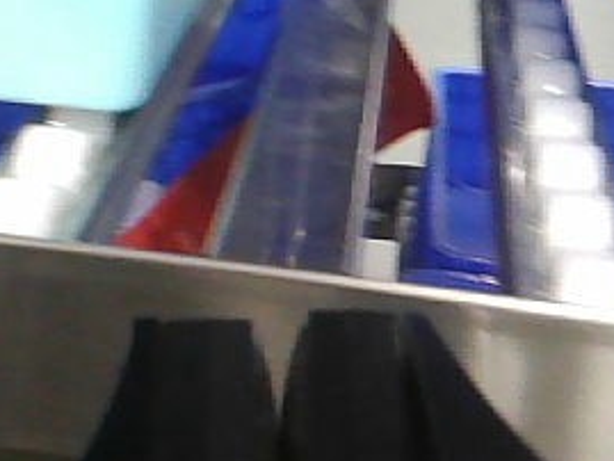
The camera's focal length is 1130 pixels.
Please report the distance between the lens and the white roller tracks at (46, 176). Answer: 0.353 metres
Which object has the greater depth, the surface at (576, 297) or the metal divider track at (329, 35)? Answer: The metal divider track at (329, 35)
Guess how far the surface at (128, 179) is from the lens. Answer: 0.370 metres
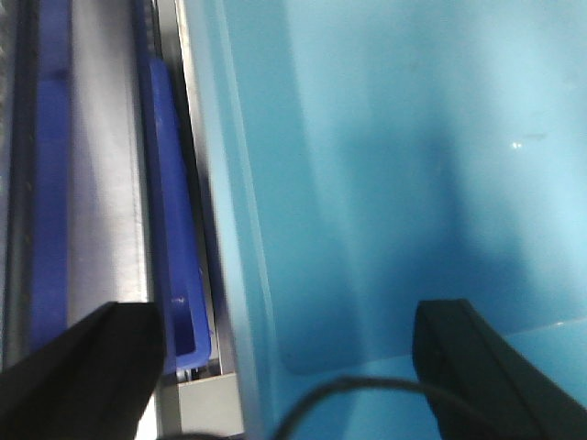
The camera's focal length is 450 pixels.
Please report the distance between the lens and the pale blue bin at (413, 165). Answer: 0.215 metres
Which object has the greater depth, the surface at (510, 392) or the surface at (284, 200)? Answer: The surface at (284, 200)
Guess how far the surface at (509, 181) is from the lens. Answer: 0.215 metres
